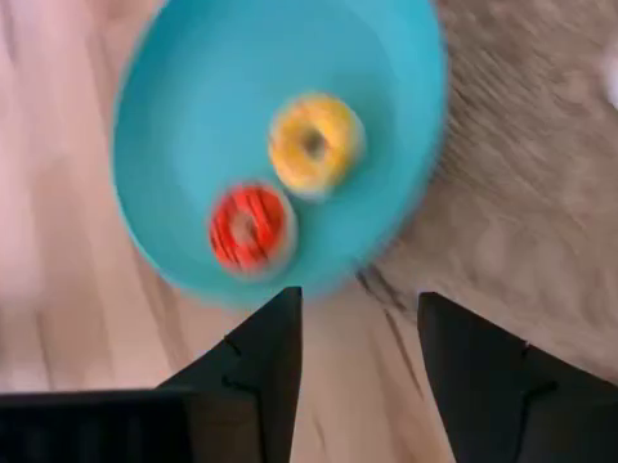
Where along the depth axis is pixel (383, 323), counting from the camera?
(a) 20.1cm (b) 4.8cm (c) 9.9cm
(a)
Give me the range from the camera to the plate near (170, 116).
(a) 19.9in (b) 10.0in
(b)
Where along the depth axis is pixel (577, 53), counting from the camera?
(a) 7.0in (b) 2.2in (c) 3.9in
(a)
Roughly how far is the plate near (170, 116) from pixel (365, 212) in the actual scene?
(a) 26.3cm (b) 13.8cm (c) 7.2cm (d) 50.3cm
(b)
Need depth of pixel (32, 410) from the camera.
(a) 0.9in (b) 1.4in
(b)
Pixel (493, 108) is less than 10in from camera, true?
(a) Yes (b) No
(a)
